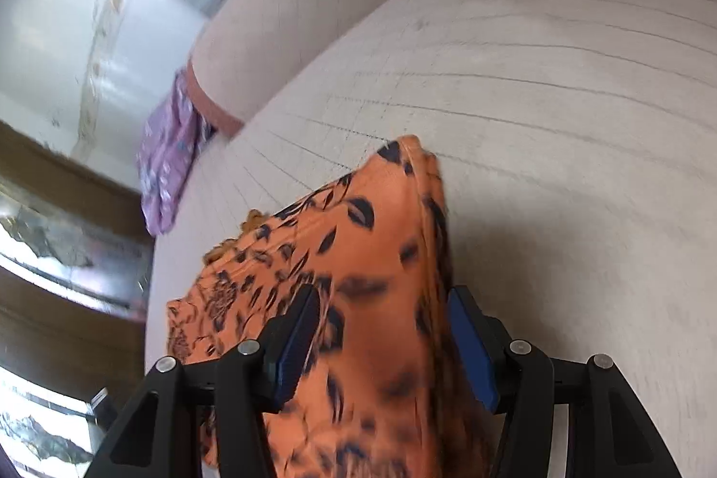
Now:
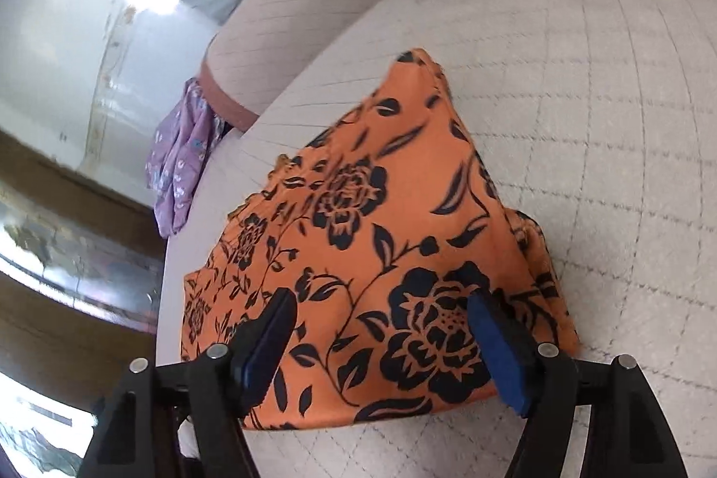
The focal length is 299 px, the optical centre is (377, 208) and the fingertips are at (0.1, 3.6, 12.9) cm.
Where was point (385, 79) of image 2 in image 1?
[361, 165]
